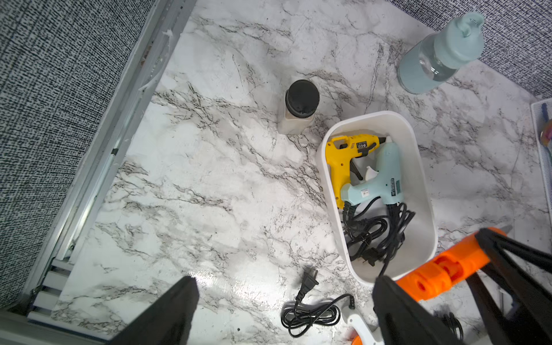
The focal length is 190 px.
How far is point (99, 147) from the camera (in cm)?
32.9
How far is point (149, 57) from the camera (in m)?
0.336
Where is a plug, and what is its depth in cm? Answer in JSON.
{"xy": [309, 282], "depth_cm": 32.7}
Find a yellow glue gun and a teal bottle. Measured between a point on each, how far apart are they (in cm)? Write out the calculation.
Yellow glue gun: at (359, 145), depth ≈ 32.5 cm
Teal bottle: at (453, 47), depth ≈ 28.4 cm
Gap in the image plane ≈ 17.8 cm
Depth gap = 32.5 − 28.4 = 4.1 cm
Distance = √(gap in the image plane² + depth gap²) = √(17.8² + 4.1²) = 18.3 cm
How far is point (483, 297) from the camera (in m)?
0.175
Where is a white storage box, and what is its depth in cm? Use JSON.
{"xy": [384, 124], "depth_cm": 31.8}
